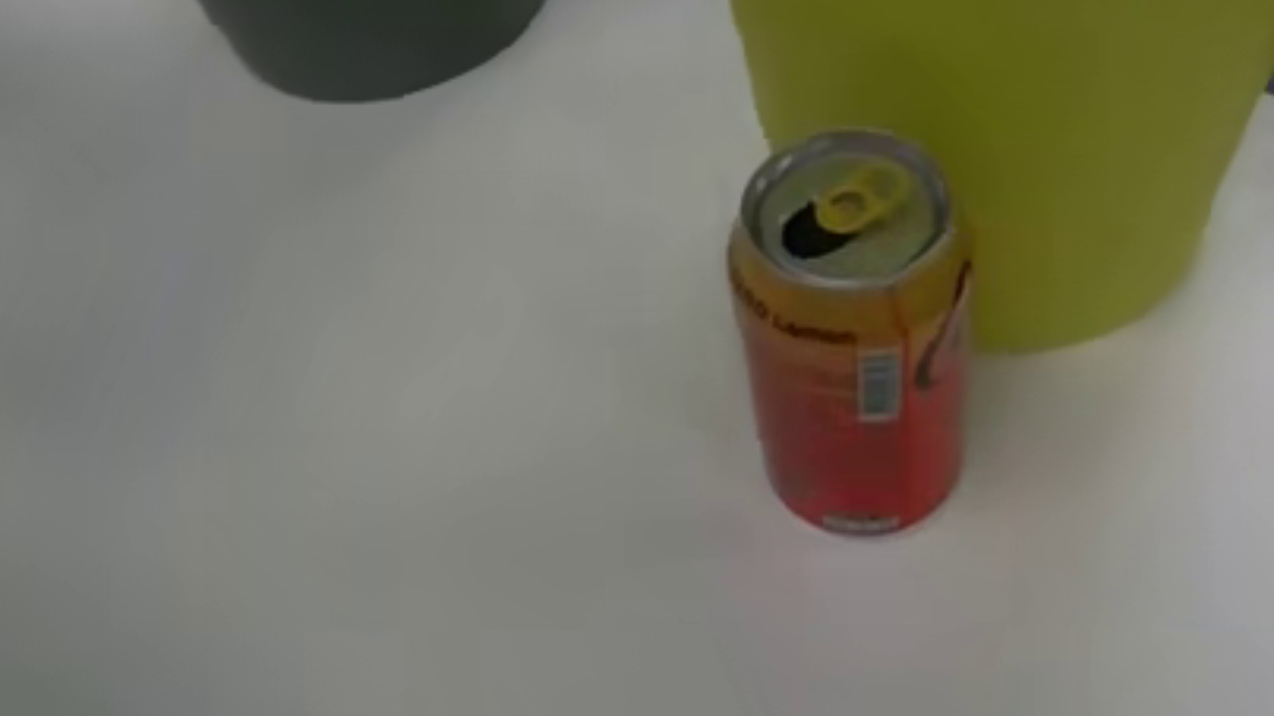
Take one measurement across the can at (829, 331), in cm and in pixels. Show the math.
Real size ≈ 5.8 cm
Edges: (742, 331), (966, 331)
Apparent size = 966 - 742 = 224 px
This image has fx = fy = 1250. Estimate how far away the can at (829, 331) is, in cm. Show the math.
Distance = focal length · real size / apparent size = 1250 · 5.8 / 224 = 32.4 cm
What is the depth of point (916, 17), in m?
0.311
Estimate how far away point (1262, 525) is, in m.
0.377
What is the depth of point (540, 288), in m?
0.471
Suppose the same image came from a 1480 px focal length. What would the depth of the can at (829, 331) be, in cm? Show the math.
Distance = focal length · real size / apparent size = 1480 · 5.8 / 224 = 38.3 cm
